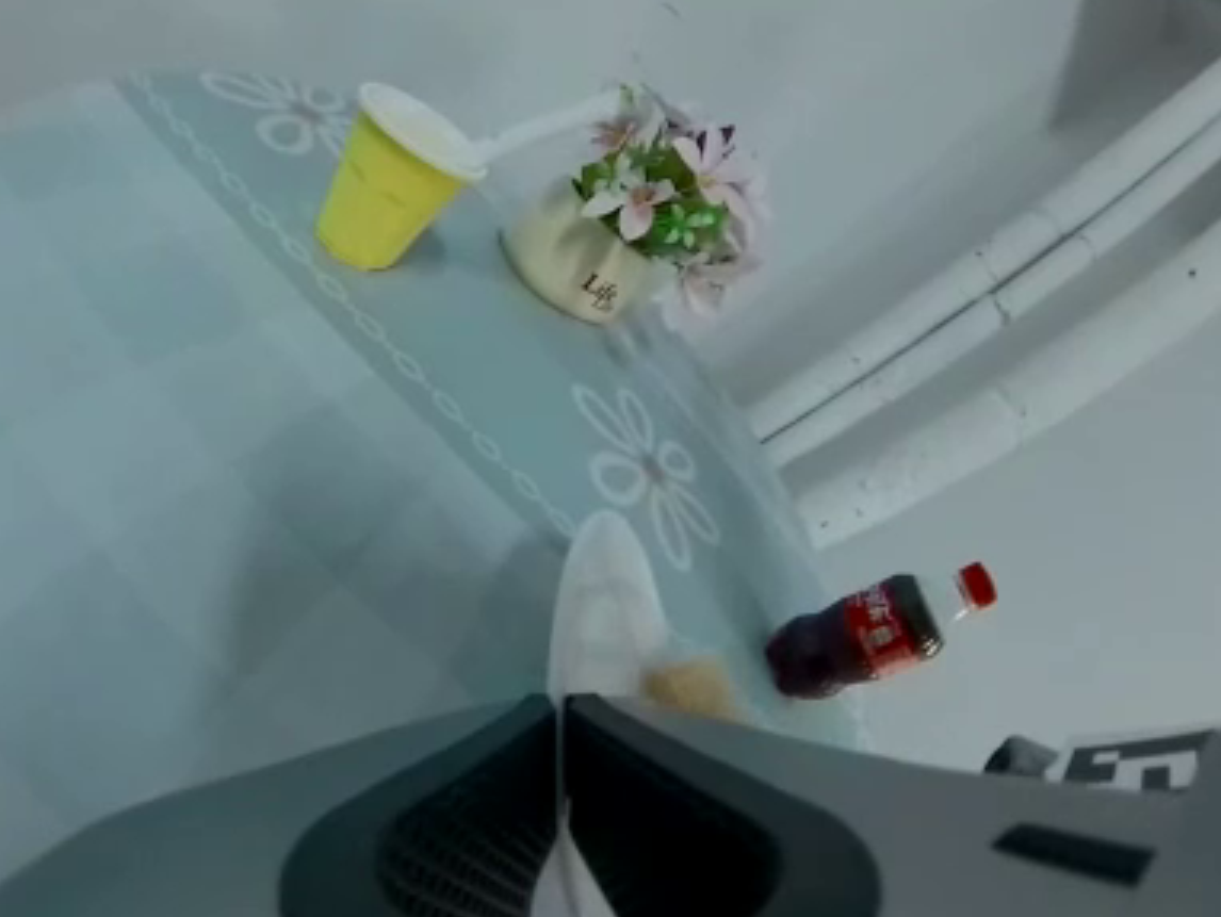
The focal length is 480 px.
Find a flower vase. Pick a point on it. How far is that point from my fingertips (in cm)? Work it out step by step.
Where the fingertips would meet: pixel (576, 688), depth ≈ 11.0 cm
Flower vase: pixel (570, 257), depth ≈ 34.7 cm
Forward = object depth − fingertip depth = 34.7 − 11.0 = 23.7 cm
Right of the fingertips ≈ 1.2 cm
Down from the fingertips ≈ -21.2 cm
Total distance = √(forward² + right² + down²) = √(23.7² + 1.2² + (-21.2)²) = 31.8 cm
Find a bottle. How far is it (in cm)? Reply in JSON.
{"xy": [890, 624], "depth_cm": 25.7}
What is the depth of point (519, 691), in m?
0.171
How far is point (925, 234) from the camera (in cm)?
77.0
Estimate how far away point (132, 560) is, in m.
0.106
